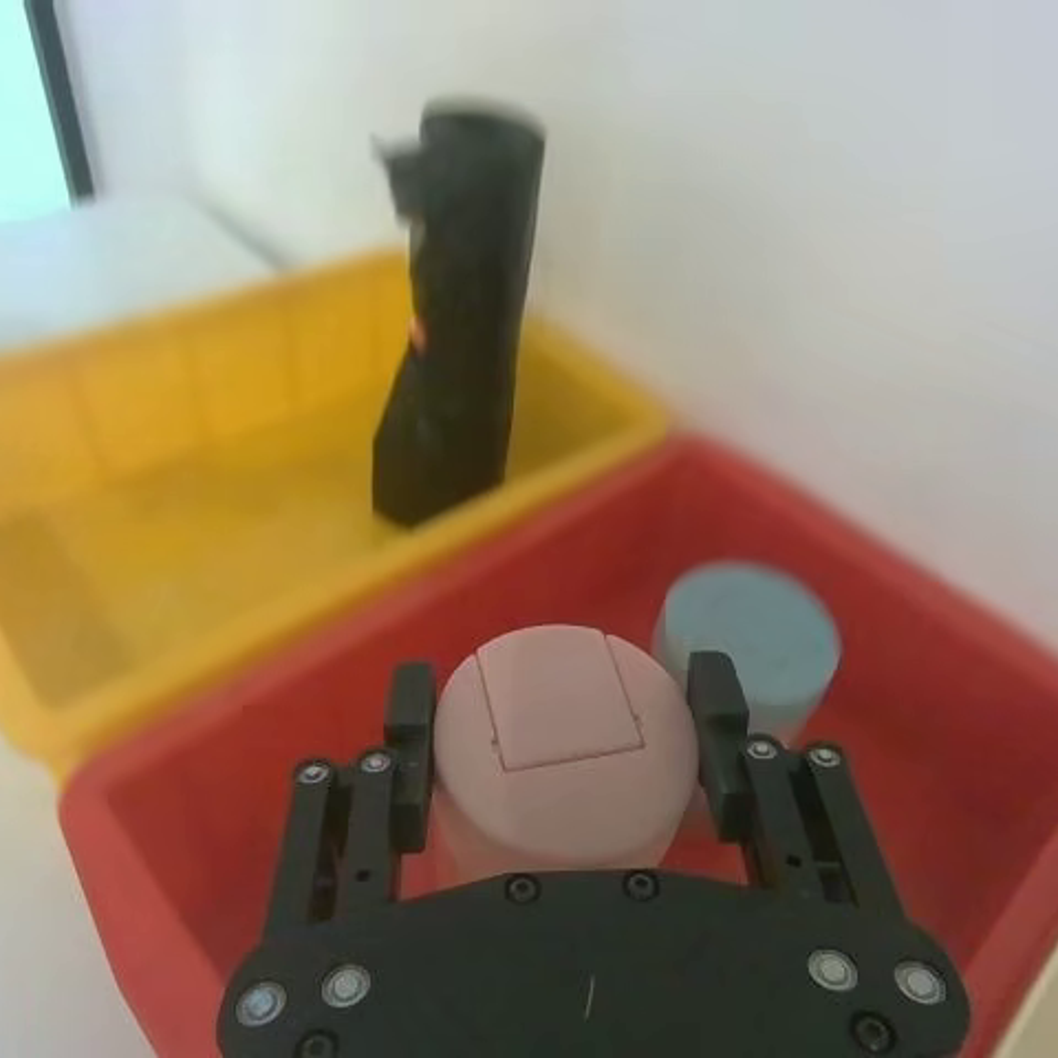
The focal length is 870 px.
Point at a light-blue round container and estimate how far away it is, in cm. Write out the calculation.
Position in the image: (746, 633)
Opposite edges: (671, 588), (828, 686)
Size in the image = sqrt((828 - 671)^2 + (686 - 588)^2) = 185 px
Physical size: about 4.9 cm
Distance = focal length * physical size / size in the image = 870 * 4.9 / 185 = 23.0 cm
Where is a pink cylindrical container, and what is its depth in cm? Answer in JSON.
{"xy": [558, 739], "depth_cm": 15.6}
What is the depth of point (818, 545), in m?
0.291
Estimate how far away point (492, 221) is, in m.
0.274
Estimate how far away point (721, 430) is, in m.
0.330
